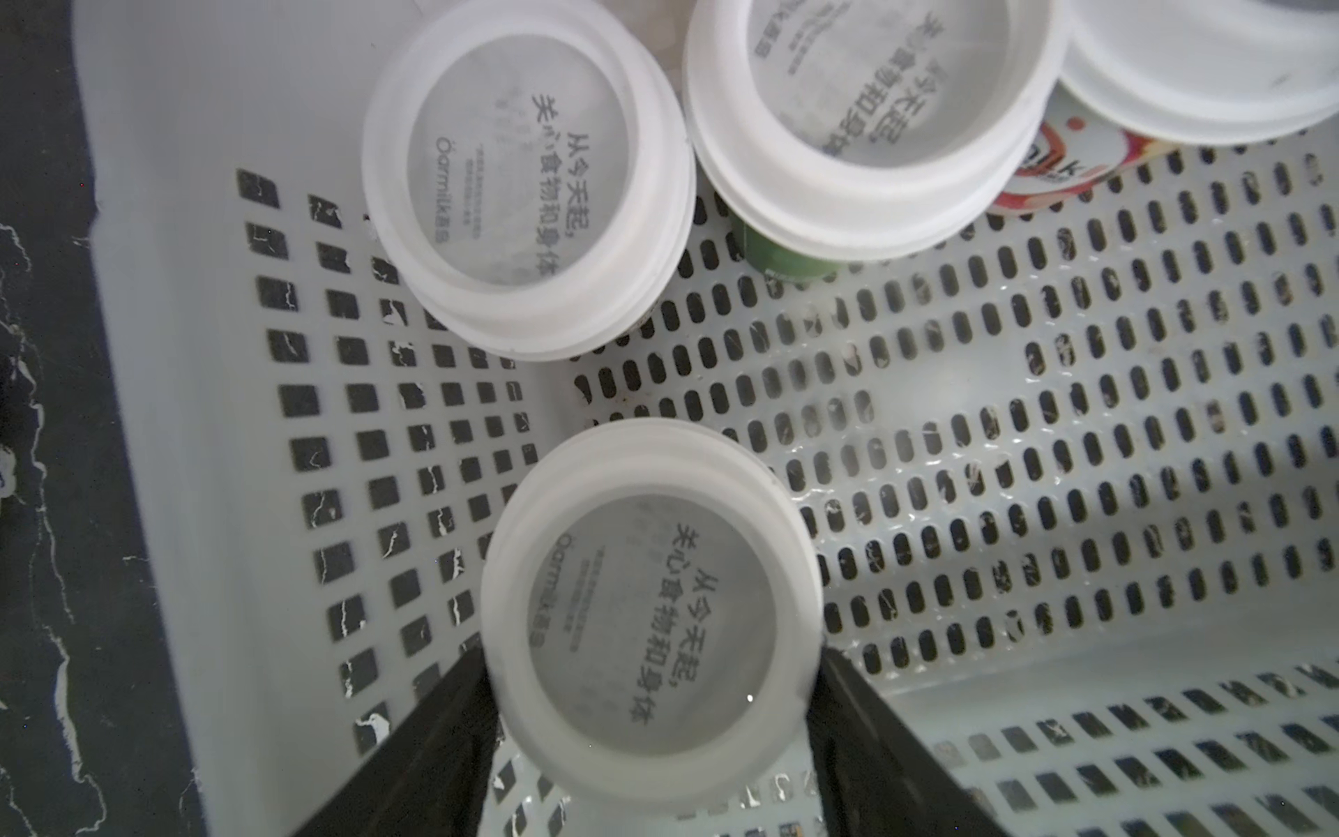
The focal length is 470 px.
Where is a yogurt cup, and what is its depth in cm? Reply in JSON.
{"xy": [532, 172], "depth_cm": 10.2}
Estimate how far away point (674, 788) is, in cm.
8.3
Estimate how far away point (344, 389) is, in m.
0.098
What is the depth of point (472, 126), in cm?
10.0
